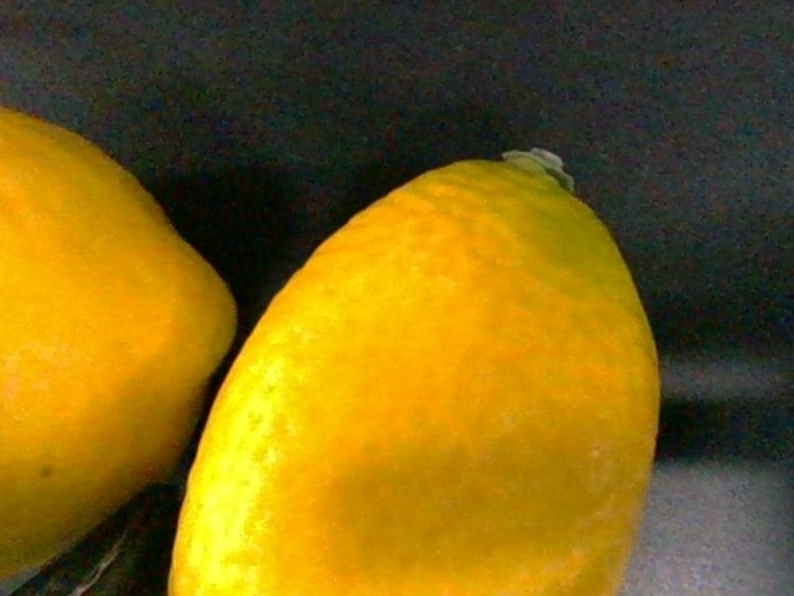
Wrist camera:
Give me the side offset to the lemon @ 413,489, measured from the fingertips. left by 1.1 centimetres
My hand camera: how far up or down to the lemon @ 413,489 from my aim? up by 2.1 centimetres
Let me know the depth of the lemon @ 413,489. about 7.4 centimetres
